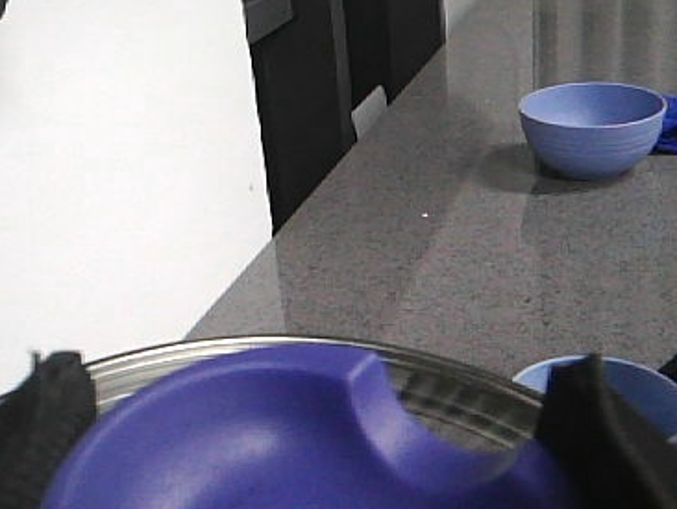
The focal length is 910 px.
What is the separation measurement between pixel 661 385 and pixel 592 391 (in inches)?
15.27

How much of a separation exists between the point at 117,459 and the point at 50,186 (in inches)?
18.27

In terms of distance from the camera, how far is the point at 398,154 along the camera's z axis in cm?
102.9

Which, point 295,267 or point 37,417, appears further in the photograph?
point 295,267

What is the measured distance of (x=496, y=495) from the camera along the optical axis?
0.360 feet

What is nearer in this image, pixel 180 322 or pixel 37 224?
pixel 37 224

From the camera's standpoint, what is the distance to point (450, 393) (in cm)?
18.3

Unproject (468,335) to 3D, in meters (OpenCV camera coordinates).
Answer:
(0.098, 0.060, 0.695)

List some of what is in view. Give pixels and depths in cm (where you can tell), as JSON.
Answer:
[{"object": "grey stone counter", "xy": [507, 260], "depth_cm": 79.3}, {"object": "blue lid knob", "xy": [287, 500], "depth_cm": 11.1}, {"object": "blue bowl", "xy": [589, 128]}]

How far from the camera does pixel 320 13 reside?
1639mm

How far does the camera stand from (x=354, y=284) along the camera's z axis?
77.3 centimetres

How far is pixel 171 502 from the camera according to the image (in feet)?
0.354

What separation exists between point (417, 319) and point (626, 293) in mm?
167

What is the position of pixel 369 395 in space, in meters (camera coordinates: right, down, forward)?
(0.004, 0.018, 0.118)

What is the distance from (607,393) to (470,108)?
1078 millimetres

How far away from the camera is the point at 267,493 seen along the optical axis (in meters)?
0.111

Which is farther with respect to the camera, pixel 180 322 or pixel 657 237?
pixel 657 237

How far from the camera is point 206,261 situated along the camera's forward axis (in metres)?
0.749
